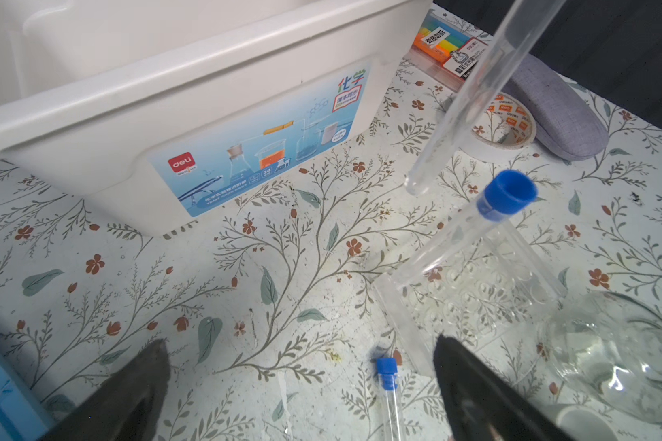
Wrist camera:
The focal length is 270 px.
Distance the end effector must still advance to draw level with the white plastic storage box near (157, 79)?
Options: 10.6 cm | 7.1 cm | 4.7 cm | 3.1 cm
7.1 cm
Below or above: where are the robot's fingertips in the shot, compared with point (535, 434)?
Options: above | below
above
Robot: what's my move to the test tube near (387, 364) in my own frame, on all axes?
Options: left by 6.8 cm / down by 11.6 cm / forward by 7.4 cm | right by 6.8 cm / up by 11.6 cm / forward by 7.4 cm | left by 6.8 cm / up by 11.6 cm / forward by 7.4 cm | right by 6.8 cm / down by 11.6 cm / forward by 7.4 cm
right by 6.8 cm / down by 11.6 cm / forward by 7.4 cm
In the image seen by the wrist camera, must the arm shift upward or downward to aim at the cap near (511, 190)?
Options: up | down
up
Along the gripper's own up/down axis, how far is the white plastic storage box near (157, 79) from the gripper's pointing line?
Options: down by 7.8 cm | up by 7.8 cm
up by 7.8 cm
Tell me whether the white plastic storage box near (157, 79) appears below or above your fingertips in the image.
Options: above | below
above
